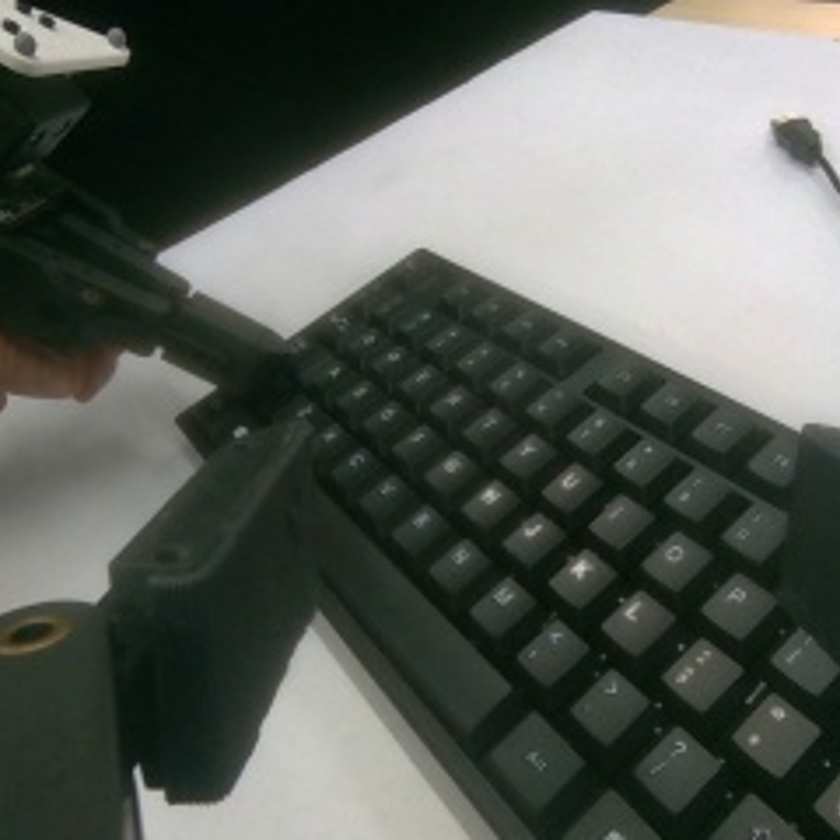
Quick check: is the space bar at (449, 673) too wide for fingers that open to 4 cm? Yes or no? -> no
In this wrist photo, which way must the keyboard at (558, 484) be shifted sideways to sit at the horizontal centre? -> left
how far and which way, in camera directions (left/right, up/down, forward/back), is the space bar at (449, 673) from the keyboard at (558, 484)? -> left: 2.9 cm, down: 4.3 cm, back: 3.0 cm
